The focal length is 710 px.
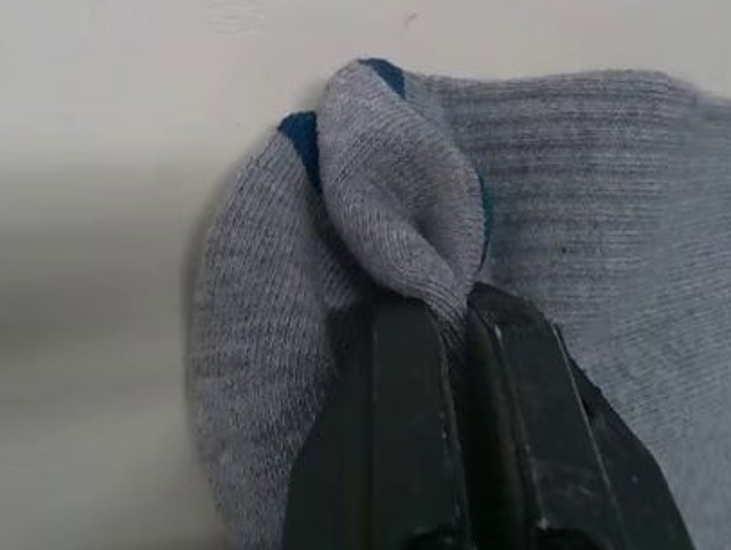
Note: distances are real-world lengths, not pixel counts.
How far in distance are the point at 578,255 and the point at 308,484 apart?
56mm

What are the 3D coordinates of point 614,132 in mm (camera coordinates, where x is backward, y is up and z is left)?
(-104, 21, -37)

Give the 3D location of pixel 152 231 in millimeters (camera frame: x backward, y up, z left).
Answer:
(-98, 6, 29)

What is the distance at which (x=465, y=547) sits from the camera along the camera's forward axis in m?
0.059

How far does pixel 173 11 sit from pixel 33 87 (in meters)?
0.024

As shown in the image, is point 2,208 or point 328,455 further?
point 2,208

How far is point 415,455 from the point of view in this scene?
0.063 metres

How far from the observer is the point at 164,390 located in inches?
3.69

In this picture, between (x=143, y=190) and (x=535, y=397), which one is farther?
(x=143, y=190)

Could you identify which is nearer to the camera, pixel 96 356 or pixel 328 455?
pixel 328 455

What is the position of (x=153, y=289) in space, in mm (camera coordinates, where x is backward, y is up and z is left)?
(-96, -2, 28)

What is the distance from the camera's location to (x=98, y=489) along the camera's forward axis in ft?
0.291

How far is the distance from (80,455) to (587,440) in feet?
0.197

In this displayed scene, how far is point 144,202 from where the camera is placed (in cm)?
9.8

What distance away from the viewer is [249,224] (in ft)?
0.293

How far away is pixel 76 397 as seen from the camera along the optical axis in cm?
8.9

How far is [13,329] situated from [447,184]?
5.7 cm

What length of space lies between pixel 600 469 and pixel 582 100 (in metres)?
0.060

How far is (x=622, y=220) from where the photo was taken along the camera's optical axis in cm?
10.3

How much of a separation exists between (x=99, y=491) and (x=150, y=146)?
1.81 inches

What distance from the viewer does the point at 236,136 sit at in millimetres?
106
